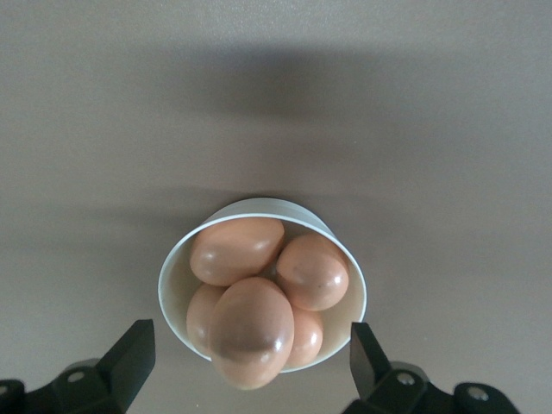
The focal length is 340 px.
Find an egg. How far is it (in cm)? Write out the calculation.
Position in the image: (252, 323)
Edges: (251, 278), (251, 389)
Span in pixels = 389 − 278 = 111 px
Physical span ≈ 5.4 cm
Distance from the camera = focal length × physical span ÷ span in pixels = 340 × 5.4 ÷ 111 = 16.5 cm
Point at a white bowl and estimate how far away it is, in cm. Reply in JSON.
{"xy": [178, 284], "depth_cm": 20.2}
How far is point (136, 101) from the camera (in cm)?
18.5
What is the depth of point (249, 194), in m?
0.21
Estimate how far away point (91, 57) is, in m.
0.17
